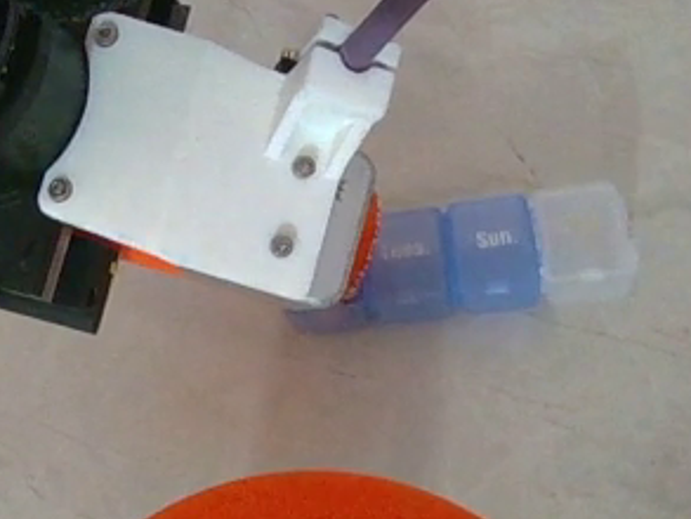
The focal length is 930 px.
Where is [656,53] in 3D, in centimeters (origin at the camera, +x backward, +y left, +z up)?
(-39.4, -12.4, 8.2)

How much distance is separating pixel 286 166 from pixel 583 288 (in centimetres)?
13.9

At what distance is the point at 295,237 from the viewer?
0.22 metres

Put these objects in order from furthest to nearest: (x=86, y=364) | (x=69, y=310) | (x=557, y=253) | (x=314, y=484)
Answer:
(x=86, y=364), (x=557, y=253), (x=69, y=310), (x=314, y=484)

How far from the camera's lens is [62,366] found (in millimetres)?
347

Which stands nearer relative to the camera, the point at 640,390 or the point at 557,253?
the point at 640,390

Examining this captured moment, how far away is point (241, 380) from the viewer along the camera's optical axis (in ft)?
1.08

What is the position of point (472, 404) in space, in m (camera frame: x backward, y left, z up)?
(-0.307, -0.041, -0.047)

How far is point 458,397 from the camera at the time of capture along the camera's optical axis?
0.31 m

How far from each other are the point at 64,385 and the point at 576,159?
21.2cm

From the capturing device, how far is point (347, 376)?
322 millimetres

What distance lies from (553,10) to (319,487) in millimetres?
382

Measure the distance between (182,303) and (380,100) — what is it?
0.17 m

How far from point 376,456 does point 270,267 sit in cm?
10.3

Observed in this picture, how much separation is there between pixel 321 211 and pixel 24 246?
7.6 centimetres

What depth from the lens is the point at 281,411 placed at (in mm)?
318

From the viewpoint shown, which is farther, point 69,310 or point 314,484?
point 69,310

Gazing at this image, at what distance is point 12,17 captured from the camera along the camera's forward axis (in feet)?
0.60

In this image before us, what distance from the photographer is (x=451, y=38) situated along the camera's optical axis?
1.393ft

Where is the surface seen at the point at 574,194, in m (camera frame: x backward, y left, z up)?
(-0.336, -0.078, 0.022)

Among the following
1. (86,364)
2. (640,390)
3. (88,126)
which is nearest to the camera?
(88,126)

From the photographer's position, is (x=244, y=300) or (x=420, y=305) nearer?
(x=420, y=305)

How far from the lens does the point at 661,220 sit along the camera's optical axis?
34.1cm
